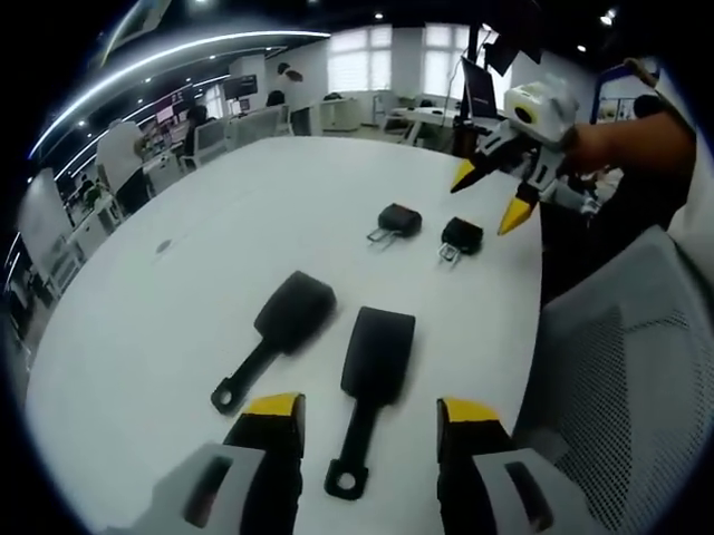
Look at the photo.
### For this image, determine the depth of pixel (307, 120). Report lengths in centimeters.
Around 282.6 centimeters.

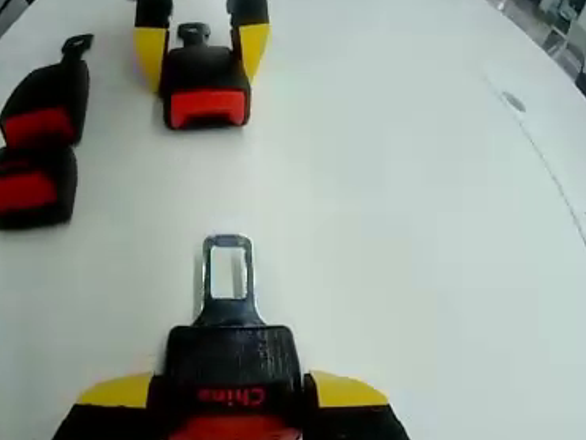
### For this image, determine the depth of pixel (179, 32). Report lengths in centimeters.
Around 25.1 centimeters.

